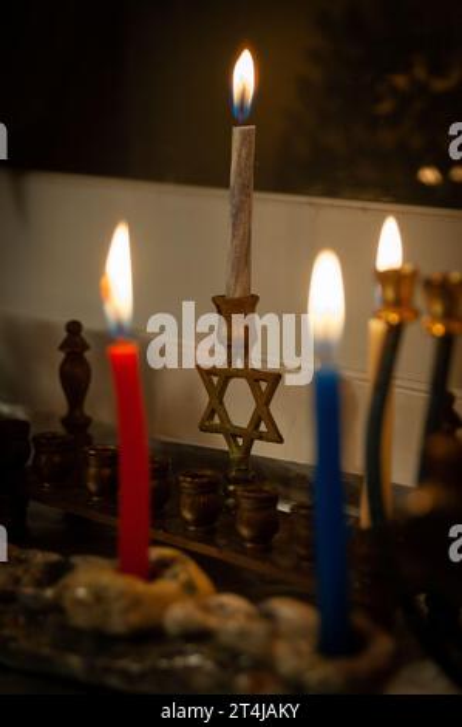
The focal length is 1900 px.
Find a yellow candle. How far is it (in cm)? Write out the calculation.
Pixel: (373, 365)
Opposite edges: (370, 526), (388, 217)
Apparent span = √((388 − 370)² + (526 − 217)²) = 310 px
True span ≈ 9.5 cm
Distance from the camera = focal length × true span / apparent span = 1900 × 9.5 / 310 = 58.2 cm
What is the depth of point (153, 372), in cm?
80.8
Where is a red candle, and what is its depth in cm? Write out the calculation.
Pixel: (127, 412)
Opposite edges: (118, 226), (139, 576)
Apparent span = √((139 − 118)² + (576 − 226)²) = 351 px
True span ≈ 10.0 cm
Distance from the camera = focal length × true span / apparent span = 1900 × 10.0 / 351 = 54.1 cm
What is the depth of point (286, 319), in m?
0.76
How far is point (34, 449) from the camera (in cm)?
66.8
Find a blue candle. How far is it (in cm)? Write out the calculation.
Pixel: (328, 458)
Opposite edges: (325, 251), (334, 653)
Apparent span = √((334 − 325)² + (653 − 251)²) = 402 px
True span ≈ 10.7 cm
Distance from the camera = focal length × true span / apparent span = 1900 × 10.7 / 402 = 50.6 cm
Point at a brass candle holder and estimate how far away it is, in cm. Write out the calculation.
Pixel: (257, 390)
Opposite edges: (234, 299), (244, 481)
Apparent span = √((244 − 234)² + (481 − 299)²) = 182 px
True span ≈ 6.2 cm
Distance from the camera = focal length × true span / apparent span = 1900 × 6.2 / 182 = 64.7 cm
